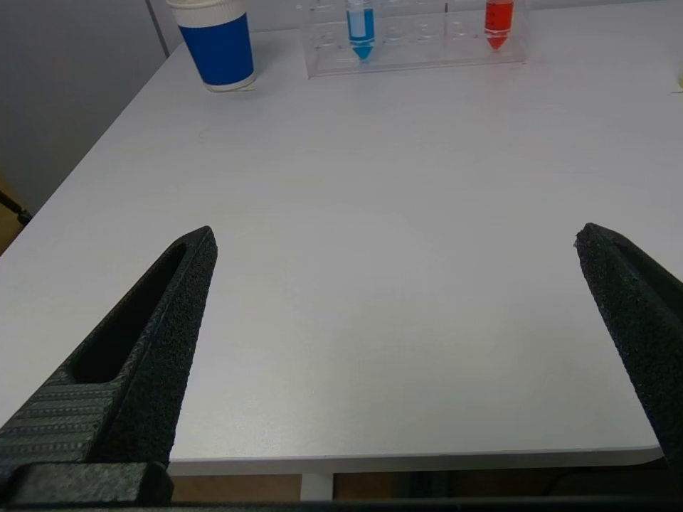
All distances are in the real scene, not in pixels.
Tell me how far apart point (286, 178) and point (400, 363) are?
0.668 feet

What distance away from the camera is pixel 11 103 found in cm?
81.2

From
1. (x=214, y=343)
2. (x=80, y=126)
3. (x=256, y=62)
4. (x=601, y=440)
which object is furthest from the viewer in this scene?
(x=80, y=126)

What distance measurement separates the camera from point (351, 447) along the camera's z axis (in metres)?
0.220

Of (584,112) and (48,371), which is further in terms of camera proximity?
(584,112)

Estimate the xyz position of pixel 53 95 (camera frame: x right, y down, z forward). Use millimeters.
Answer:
(-485, -271, 795)

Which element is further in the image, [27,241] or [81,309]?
[27,241]

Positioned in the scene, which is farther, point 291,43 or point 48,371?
point 291,43

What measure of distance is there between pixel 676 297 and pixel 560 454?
153 mm

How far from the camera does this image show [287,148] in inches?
16.76

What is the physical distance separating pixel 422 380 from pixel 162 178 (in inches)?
11.75

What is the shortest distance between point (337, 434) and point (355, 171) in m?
0.225

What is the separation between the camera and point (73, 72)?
2.486 ft

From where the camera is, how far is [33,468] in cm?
6.4

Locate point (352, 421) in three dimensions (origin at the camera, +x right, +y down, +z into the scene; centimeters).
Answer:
(0.6, 8.3, 23.0)

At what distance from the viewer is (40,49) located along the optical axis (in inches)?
28.92

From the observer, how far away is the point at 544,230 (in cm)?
31.0

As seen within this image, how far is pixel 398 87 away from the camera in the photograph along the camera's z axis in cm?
48.2

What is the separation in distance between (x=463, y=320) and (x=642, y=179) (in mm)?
199

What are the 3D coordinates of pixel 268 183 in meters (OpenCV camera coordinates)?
(-0.060, -0.061, 0.389)

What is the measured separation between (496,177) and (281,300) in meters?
0.196

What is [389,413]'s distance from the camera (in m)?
0.231

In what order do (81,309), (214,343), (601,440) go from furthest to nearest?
(81,309) > (214,343) > (601,440)
